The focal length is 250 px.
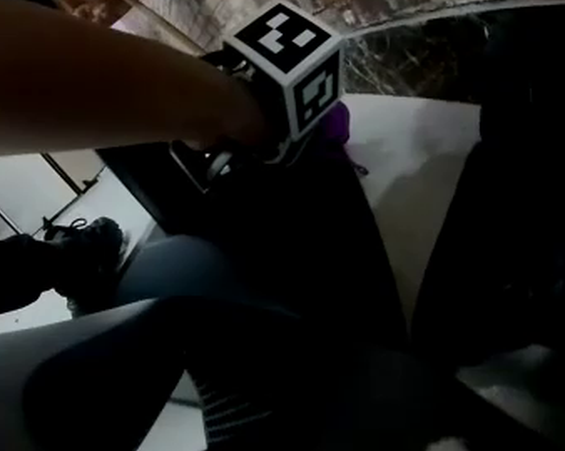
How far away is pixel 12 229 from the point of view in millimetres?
1638

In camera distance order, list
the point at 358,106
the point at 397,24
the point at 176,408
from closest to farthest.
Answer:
the point at 176,408 < the point at 397,24 < the point at 358,106

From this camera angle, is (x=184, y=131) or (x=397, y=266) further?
(x=397, y=266)

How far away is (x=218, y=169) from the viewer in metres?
0.227

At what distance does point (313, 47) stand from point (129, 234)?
2.016ft

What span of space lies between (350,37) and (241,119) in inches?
14.52

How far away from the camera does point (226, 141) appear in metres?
0.205

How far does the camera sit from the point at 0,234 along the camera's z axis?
1.587 m

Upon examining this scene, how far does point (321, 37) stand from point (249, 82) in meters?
0.064

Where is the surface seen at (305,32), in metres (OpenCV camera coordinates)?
(0.026, -0.137, 0.158)

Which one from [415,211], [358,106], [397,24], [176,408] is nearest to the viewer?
[176,408]

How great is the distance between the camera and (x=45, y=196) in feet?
5.567

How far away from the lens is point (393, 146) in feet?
1.137

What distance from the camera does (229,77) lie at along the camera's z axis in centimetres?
16.0

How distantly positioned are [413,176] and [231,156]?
211mm

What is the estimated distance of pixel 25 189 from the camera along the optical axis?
1.562 metres

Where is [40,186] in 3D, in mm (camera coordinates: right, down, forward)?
(-2232, -292, 1628)

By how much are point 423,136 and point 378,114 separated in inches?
4.47

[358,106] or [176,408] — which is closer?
[176,408]

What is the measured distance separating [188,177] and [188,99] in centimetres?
14.9

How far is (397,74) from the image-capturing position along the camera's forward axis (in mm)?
384

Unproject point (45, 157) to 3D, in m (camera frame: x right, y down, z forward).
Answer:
(-2.066, -0.548, 1.521)

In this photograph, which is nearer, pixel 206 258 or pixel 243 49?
pixel 243 49
